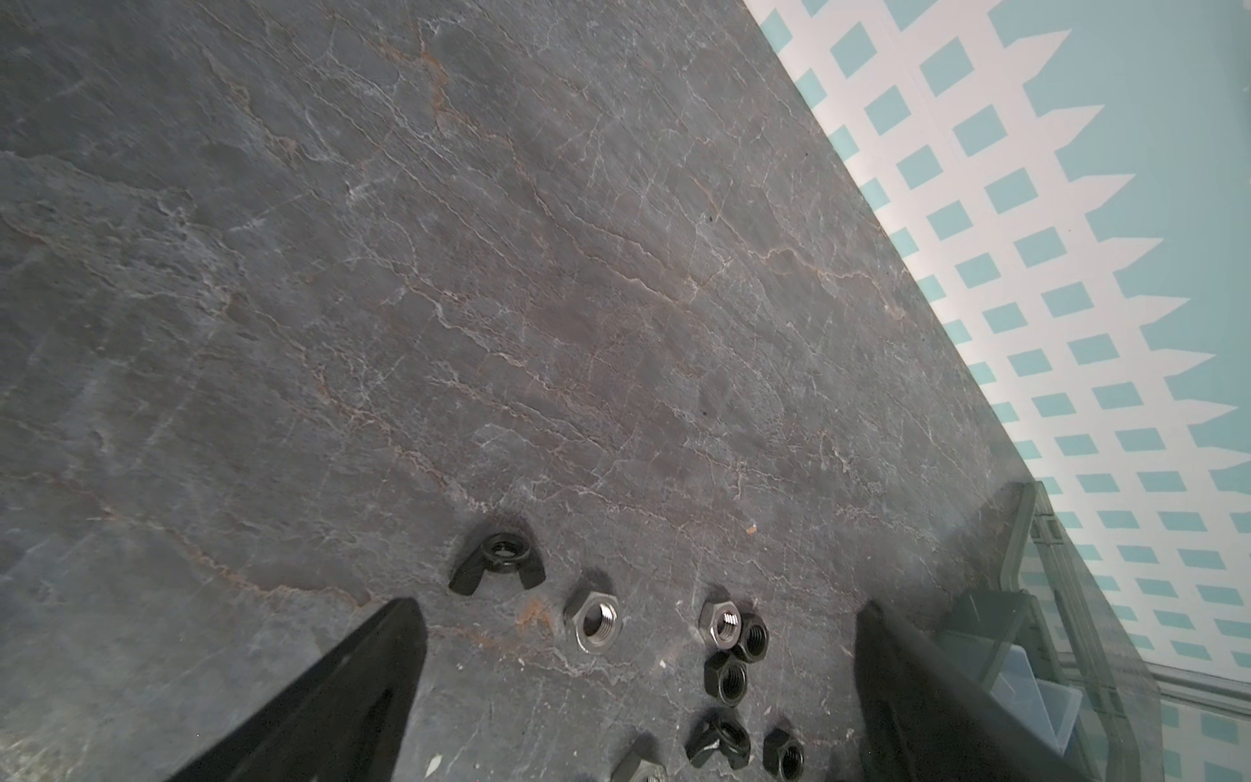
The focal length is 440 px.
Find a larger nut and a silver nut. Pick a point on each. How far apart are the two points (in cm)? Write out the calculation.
Larger nut: at (723, 669), depth: about 22.6 cm
Silver nut: at (593, 614), depth: about 20.7 cm
Gap across the image: about 7.5 cm
Depth gap = 22.6 - 20.7 = 1.9 cm
Straight-line distance = sqrt(gap across the image^2 + depth gap^2) = sqrt(7.5^2 + 1.9^2) = 7.7 cm
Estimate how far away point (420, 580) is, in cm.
17.5
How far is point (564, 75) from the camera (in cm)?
26.5
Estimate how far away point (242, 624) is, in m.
0.15
